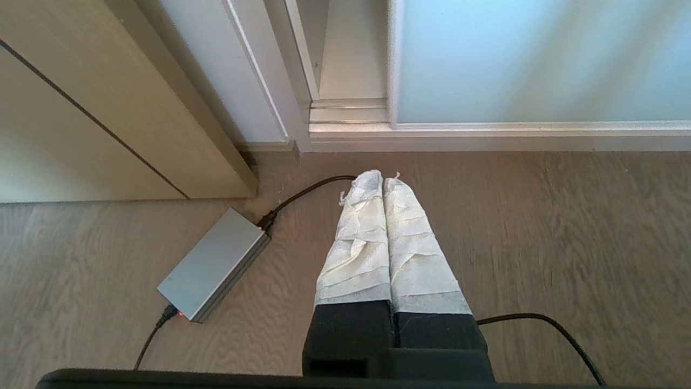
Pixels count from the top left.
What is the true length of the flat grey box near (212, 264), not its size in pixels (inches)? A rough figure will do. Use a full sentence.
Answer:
Taking its longest dimension, the flat grey box near (212, 264) measures about 8 inches.
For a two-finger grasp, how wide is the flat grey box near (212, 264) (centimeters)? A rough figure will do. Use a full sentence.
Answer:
Edge to edge, the flat grey box near (212, 264) spans 11 centimeters.
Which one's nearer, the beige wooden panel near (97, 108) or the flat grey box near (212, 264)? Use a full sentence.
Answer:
Between the beige wooden panel near (97, 108) and the flat grey box near (212, 264), the one closer to the camera is the beige wooden panel.
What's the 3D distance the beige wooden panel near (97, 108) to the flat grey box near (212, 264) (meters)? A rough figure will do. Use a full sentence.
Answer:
The beige wooden panel near (97, 108) and the flat grey box near (212, 264) are 0.33 meters apart.
